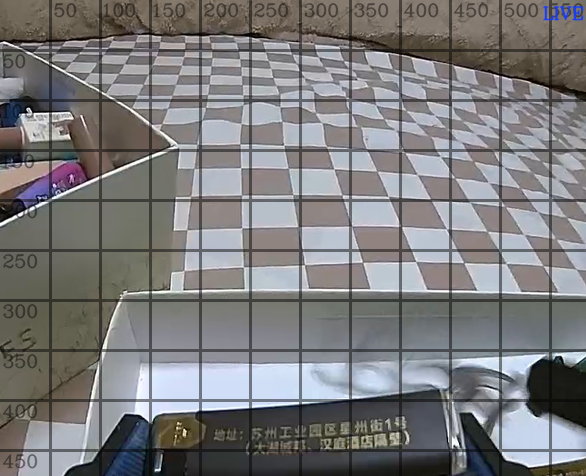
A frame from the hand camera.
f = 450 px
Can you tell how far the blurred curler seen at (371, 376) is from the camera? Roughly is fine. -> 9 in.
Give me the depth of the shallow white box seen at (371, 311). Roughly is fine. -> 8 in.
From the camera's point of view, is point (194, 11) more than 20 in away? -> Yes.
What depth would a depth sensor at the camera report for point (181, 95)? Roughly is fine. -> 19 in.
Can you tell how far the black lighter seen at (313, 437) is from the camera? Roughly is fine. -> 4 in.
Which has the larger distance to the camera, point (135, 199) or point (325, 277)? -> Point (325, 277).
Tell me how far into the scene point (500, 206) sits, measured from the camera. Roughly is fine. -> 15 in.
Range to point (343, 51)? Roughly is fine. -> 26 in.
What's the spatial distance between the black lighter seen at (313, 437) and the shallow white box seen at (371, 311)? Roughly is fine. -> 5 in.
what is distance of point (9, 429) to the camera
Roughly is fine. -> 7 in.
